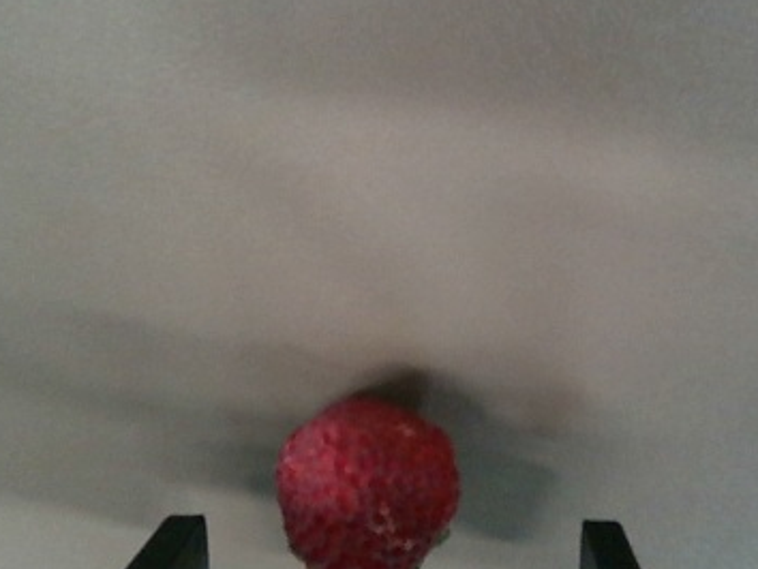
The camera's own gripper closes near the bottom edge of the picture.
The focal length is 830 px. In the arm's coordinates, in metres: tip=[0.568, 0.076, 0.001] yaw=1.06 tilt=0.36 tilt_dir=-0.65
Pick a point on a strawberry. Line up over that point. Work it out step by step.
Strawberry: at (367, 473)
Going straight down, the gripper lands at: (404, 523)
Error right in the picture ≈ -0.003 m
Error up in the picture ≈ 0.037 m
Picture right, in the arm's axes = (cos(yaw), sin(yaw)) = (cos(1.06), sin(1.06)) = (0.489, 0.872)
Picture up, in the arm's axes = (-sin(yaw), cos(yaw)) = (-0.872, 0.489)
Move = error right · picture right + error up · picture up = -0.003 · (0.489, 0.872) + 0.037 · (-0.872, 0.489) = (-0.034, 0.015) m
New position = tip + move = (0.568, 0.076) + (-0.034, 0.015) = (0.534, 0.091) m
Distance to move = √((-0.034)² + 0.015²) = 0.037 m
Already lined up (within 0.02 m)? 0.037 ≥ 0.02, so no
